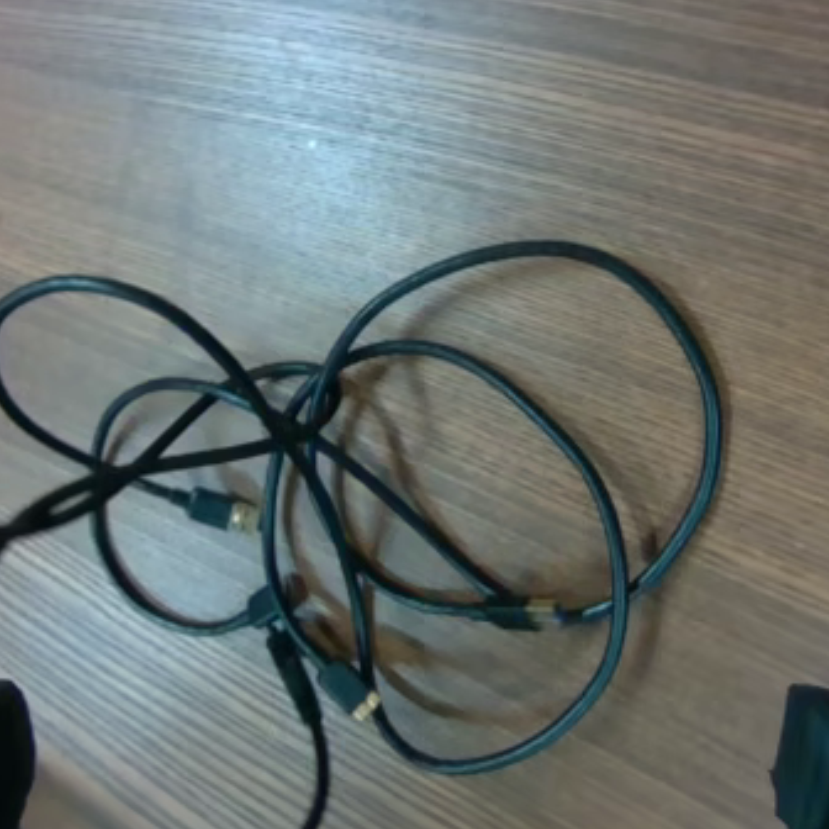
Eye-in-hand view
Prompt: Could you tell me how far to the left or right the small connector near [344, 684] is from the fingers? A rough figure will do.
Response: I'd say 3cm left.

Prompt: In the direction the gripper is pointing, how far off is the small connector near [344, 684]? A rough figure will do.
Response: Looks like 19cm.

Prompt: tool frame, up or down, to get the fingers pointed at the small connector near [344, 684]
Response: The gripper should go down.

